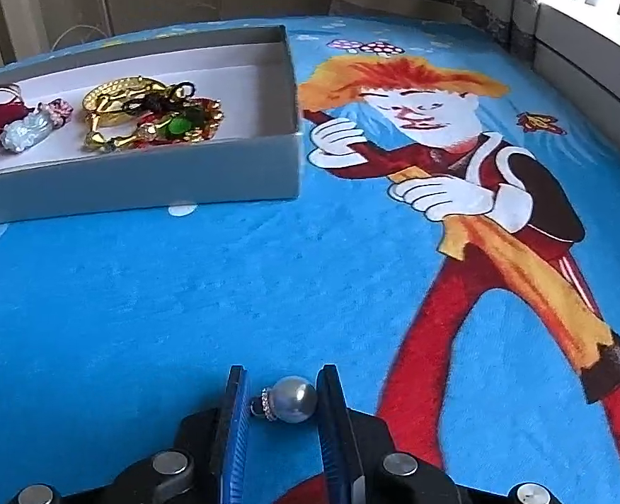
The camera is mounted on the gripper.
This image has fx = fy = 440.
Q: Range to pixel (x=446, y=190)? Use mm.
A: 202 millimetres
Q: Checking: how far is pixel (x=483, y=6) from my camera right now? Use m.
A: 0.422 metres
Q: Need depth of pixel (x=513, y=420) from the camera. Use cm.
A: 12.2 centimetres
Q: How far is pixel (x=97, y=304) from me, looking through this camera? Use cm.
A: 15.1 centimetres
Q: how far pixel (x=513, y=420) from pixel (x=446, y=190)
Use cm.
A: 11.6 centimetres
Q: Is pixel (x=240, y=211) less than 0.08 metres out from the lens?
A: no
